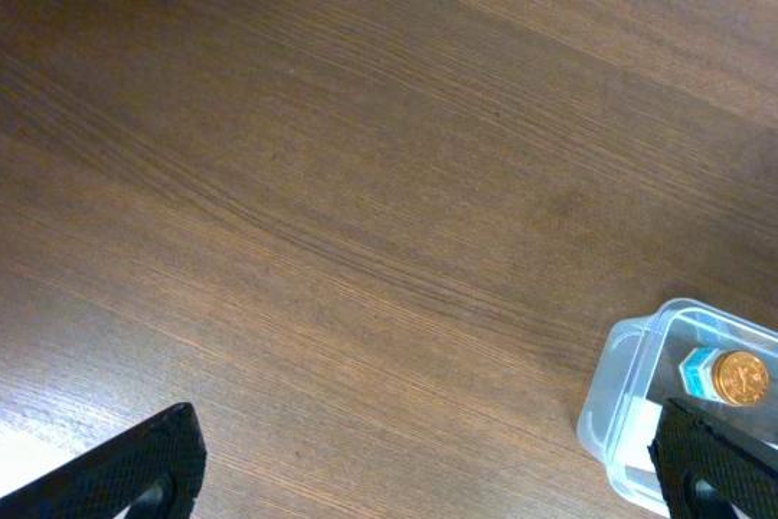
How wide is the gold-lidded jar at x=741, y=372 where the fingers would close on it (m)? To grasp the gold-lidded jar at x=741, y=372, the gripper must open about 0.042m.
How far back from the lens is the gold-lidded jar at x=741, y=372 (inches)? The distance from the camera to the gold-lidded jar at x=741, y=372 is 13.4in.
